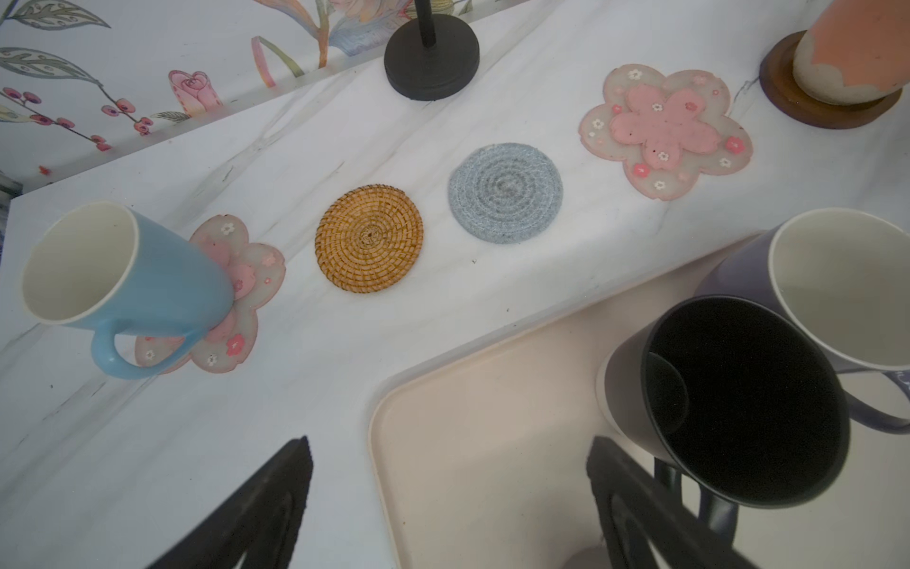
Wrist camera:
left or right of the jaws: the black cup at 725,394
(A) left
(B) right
B
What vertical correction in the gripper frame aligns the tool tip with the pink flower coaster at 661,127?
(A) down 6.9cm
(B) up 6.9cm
B
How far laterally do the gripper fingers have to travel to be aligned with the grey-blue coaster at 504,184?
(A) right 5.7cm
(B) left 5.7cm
A
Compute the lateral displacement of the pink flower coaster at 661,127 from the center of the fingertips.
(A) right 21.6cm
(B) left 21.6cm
A
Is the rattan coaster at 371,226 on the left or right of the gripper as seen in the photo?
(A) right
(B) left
B
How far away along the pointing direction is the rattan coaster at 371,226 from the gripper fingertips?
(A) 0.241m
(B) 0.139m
A
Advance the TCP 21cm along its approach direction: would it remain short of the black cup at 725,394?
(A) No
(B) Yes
A
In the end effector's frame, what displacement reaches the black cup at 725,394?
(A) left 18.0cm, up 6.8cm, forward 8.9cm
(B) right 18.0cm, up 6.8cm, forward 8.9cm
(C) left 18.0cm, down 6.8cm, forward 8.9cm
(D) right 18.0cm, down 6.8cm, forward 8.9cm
D
